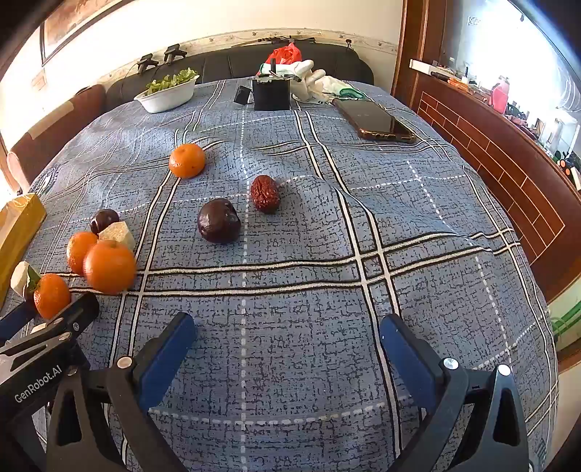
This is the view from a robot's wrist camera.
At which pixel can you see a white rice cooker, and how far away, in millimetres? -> This photo doesn't show any white rice cooker.
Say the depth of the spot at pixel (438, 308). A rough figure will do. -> Around 99mm.
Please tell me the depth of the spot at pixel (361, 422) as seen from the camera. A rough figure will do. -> Looks like 75mm.
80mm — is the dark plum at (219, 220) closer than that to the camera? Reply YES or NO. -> NO.
